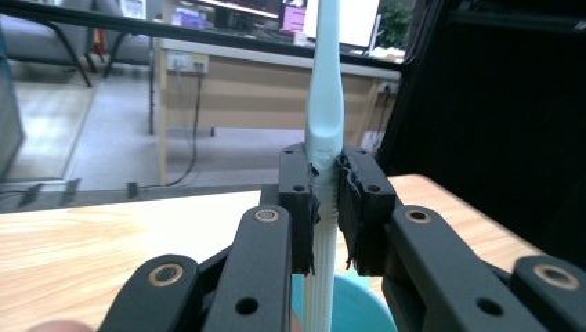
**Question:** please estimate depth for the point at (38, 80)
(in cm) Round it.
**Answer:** 246 cm

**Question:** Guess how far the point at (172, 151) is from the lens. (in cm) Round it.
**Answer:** 187 cm

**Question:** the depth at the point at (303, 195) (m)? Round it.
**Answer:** 0.08 m

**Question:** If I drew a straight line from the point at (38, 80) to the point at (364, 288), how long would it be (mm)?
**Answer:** 3226 mm

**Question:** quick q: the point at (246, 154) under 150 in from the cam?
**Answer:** Yes

